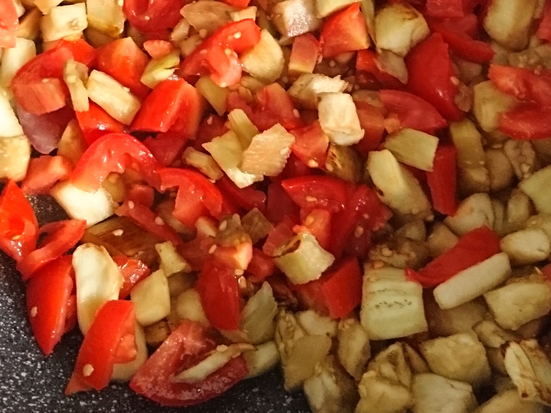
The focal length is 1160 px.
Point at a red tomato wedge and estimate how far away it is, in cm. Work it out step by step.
Pixel: (181, 359)
Endpoints: (130, 381), (243, 357)
Size in the image = sqrt((243 - 130)^2 + (381 - 357)^2) = 116 px
Real size: about 4.0 cm
Depth = focal length * real size / size in the image = 1160 * 4.0 / 116 = 40.0 cm
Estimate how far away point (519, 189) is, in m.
0.418
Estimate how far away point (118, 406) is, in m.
0.398
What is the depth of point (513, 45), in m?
0.441
